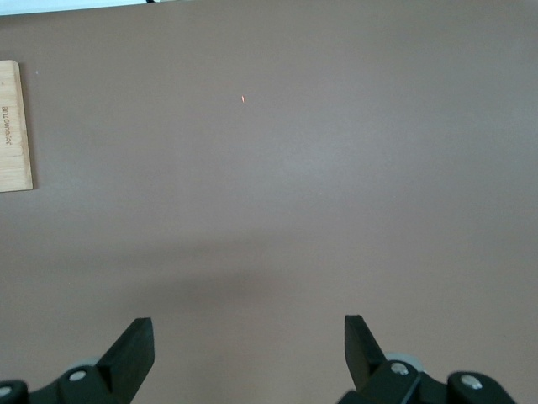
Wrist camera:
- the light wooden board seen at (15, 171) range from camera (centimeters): 60.2
